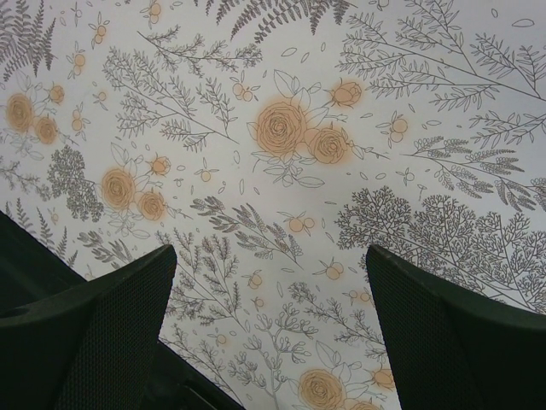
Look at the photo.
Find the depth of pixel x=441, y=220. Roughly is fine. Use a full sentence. In this image, the depth of pixel x=441, y=220 is roughly 24 cm.
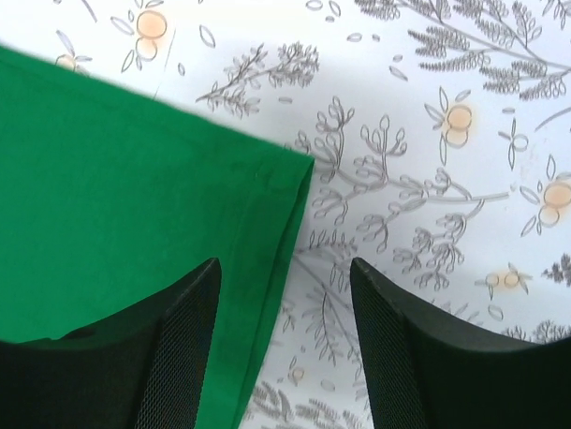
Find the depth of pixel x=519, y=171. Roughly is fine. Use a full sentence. In this image, the depth of pixel x=519, y=171 is roughly 16 cm.
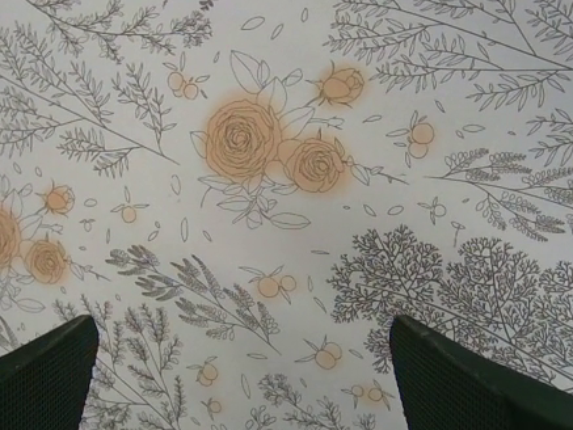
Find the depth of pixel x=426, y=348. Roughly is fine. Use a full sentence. In this image, the depth of pixel x=426, y=348 is roughly 12 cm.
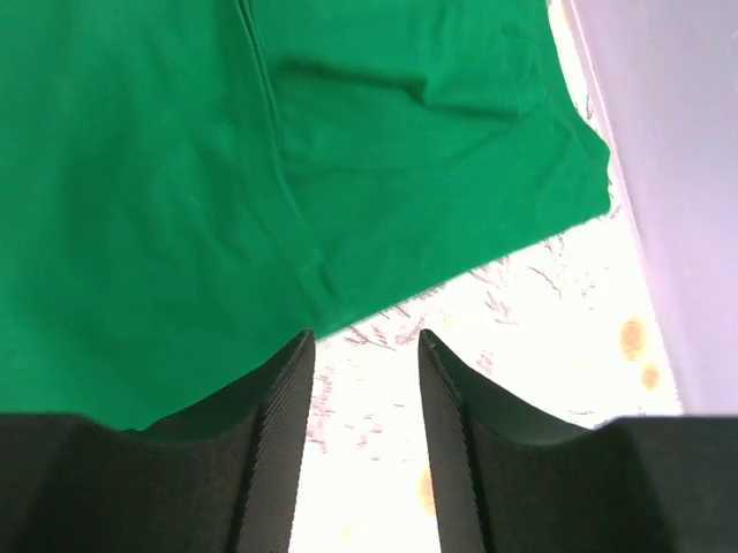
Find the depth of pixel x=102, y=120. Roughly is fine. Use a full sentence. In this image, the depth of pixel x=102, y=120 is roughly 21 cm.
